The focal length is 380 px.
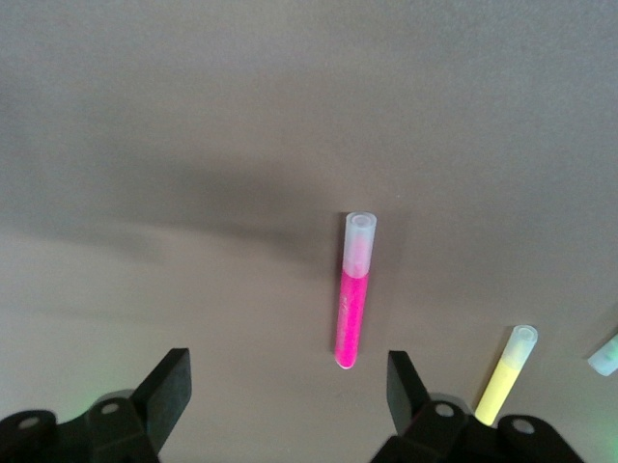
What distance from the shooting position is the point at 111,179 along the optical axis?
18.5 cm

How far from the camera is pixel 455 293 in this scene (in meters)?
0.239

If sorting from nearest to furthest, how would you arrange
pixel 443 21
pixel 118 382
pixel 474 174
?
pixel 443 21
pixel 474 174
pixel 118 382

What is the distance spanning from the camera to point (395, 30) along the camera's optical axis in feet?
0.465

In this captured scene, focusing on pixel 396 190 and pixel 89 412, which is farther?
pixel 396 190

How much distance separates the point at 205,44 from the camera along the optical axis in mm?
145

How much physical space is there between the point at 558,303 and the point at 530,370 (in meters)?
0.083

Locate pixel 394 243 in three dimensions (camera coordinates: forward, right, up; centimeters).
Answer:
(21.1, 4.7, -0.5)

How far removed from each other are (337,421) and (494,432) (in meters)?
0.281

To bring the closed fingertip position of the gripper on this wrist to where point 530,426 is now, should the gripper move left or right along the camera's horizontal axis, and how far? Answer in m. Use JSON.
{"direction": "right", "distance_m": 0.067}

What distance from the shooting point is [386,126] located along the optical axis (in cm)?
16.7

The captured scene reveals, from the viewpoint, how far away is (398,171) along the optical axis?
18.1cm

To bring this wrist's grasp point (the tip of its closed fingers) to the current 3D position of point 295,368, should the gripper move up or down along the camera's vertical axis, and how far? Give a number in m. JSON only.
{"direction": "down", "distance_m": 0.043}

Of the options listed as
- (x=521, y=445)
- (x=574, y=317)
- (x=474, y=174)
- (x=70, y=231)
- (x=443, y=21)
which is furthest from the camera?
(x=574, y=317)

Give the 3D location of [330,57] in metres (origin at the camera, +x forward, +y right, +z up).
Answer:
(0.148, 0.008, 0.071)

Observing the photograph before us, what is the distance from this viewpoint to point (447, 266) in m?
0.223

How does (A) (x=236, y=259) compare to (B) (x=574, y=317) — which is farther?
(B) (x=574, y=317)

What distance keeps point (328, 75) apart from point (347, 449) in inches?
15.08

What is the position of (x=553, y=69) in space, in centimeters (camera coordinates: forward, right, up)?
(15.1, 9.8, 6.7)

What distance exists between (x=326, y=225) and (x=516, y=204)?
9.9cm

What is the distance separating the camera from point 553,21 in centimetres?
14.0

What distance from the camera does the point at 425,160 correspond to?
7.00 inches

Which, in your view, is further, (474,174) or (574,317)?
(574,317)

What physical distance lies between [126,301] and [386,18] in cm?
22.1

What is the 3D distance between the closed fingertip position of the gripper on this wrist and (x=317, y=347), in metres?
0.116

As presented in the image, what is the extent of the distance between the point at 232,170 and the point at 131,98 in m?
0.052

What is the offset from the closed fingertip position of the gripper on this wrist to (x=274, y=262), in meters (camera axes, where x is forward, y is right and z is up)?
(0.057, -0.011, 0.046)
